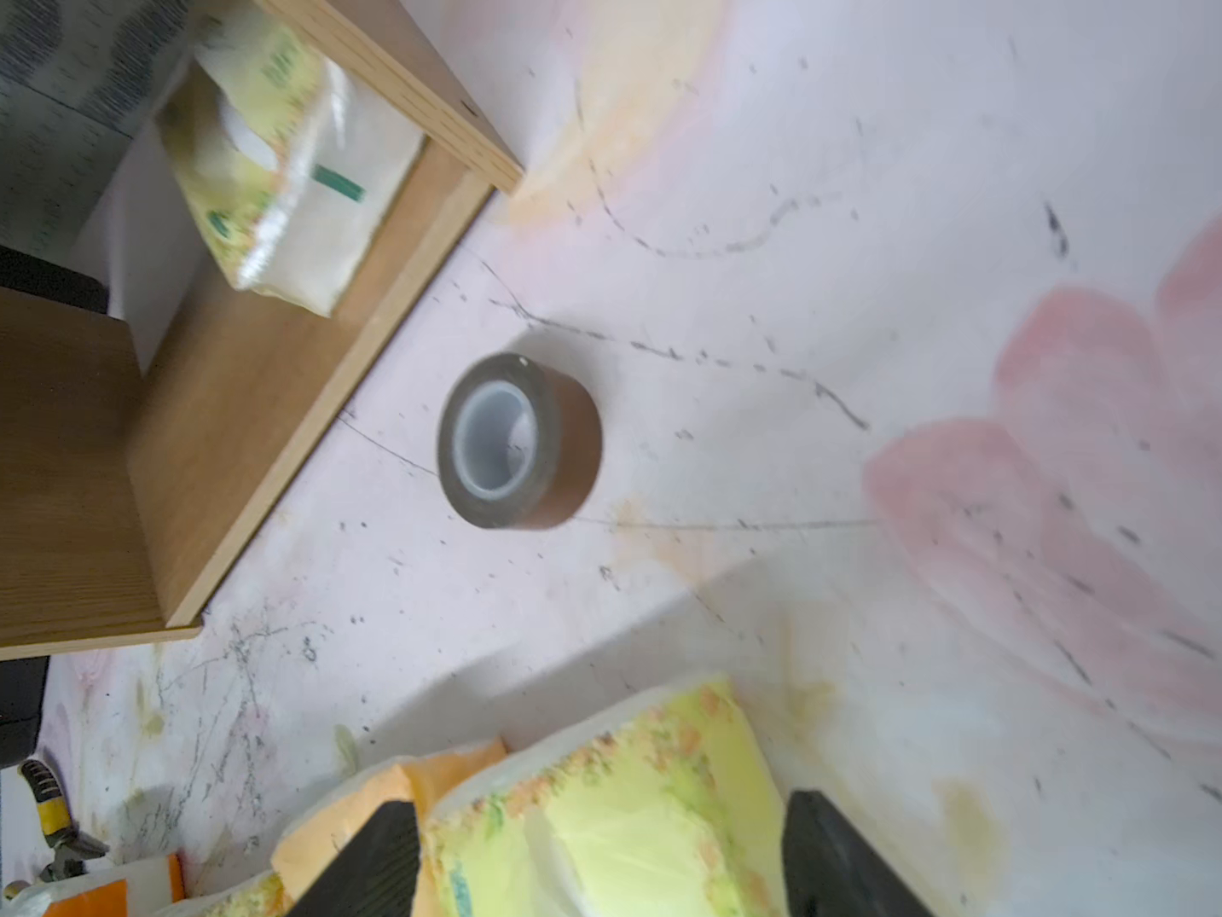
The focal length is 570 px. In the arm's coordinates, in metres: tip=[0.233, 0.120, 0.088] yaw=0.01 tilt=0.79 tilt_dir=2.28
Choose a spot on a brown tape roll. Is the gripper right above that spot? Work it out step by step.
Brown tape roll: pixel (521, 432)
Going straight down, the gripper lands at: (699, 760)
Gap right in the image ~ -0.071 m
Gap up in the image ~ 0.083 m
Image right, in the arm's axes = (cos(yaw), sin(yaw)) = (cos(0.01), sin(0.01)) = (1.000, 0.010)
Image up, in the arm's axes = (-sin(yaw), cos(yaw)) = (-0.010, 1.000)
Move = gap right * image right + gap up * image up = -0.071 * (1.000, 0.010) + 0.083 * (-0.010, 1.000) = (-0.072, 0.082) m
New position = tip + move = (0.233, 0.120) + (-0.072, 0.082) = (0.161, 0.202) m
Length of the move = sqrt((-0.072)**2 + 0.082**2) = 0.109 m
Lined up (within 0.02 m)? 0.109 >= 0.02, so no
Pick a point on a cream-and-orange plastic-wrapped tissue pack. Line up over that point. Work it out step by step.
Cream-and-orange plastic-wrapped tissue pack: pixel (600, 855)
Going straight down, the gripper lands at: (699, 760)
Gap right in the image ~ -0.023 m
Gap up in the image ~ -0.022 m
Image right, in the arm's axes = (cos(yaw), sin(yaw)) = (cos(0.01), sin(0.01)) = (1.000, 0.010)
Image up, in the arm's axes = (-sin(yaw), cos(yaw)) = (-0.010, 1.000)
Move = gap right * image right + gap up * image up = -0.023 * (1.000, 0.010) + (-0.022) * (-0.010, 1.000) = (-0.023, -0.022) m
New position = tip + move = (0.233, 0.120) + (-0.023, -0.022) = (0.210, 0.098) m
Length of the move = sqrt((-0.023)**2 + (-0.022)**2) = 0.032 m
Lined up already (within 0.02 m)? 0.032 >= 0.02, so no
